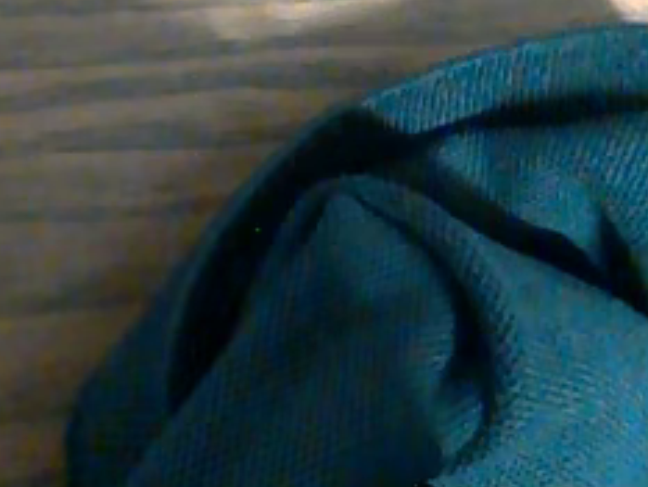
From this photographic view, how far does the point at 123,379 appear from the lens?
0.342ft

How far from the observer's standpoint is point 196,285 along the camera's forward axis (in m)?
0.10

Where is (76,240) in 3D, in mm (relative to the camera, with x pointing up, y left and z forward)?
(0, 30, 106)

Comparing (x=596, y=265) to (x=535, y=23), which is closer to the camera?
(x=596, y=265)

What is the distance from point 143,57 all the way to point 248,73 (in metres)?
0.01

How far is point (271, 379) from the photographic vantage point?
0.09 m

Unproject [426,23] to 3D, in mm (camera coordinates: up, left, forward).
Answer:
(31, -14, 129)

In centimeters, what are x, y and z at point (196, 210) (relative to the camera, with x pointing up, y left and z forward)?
(0.4, 1.6, 11.4)

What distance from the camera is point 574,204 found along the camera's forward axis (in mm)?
113

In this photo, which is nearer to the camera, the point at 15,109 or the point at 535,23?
the point at 15,109

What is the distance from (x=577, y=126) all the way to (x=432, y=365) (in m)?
0.04

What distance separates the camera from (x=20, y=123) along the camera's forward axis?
0.334 ft

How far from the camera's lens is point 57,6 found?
0.338ft

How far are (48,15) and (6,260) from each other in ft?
0.10

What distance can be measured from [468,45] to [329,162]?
34 mm

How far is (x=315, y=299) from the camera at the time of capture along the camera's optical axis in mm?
99

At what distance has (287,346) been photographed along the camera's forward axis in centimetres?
9.6

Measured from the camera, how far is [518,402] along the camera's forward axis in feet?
0.32

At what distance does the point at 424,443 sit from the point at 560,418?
0.02 meters

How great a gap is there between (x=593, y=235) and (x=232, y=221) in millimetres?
43
